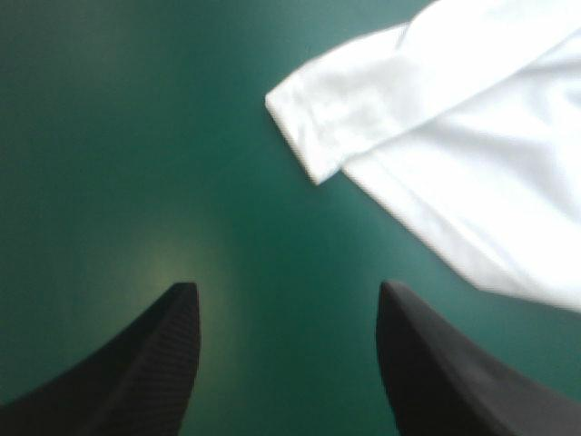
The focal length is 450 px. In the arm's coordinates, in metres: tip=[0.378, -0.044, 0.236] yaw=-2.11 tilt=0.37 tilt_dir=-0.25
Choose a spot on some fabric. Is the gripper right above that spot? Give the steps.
Fabric: pixel (447, 111)
Going straight down, the gripper lands at: (317, 243)
Offset right in the image ≈ 0.077 m
Offset up in the image ≈ 0.075 m
Image right, in the arm's axes = (cos(yaw), sin(yaw)) = (cos(-2.11), sin(-2.11)) = (-0.513, -0.858)
Image up, in the arm's axes = (-sin(yaw), cos(yaw)) = (0.858, -0.513)
Move = offset right × image right + offset up × image up = 0.077 × (-0.513, -0.858) + 0.075 × (0.858, -0.513) = (0.025, -0.105) m
Target = tip + move = (0.378, -0.044) + (0.025, -0.105) = (0.403, -0.149) m
Length of the move = √(0.025² + (-0.105)²) = 0.108 m
Lined up (within 0.02 m)? 0.108 ≥ 0.02, so no
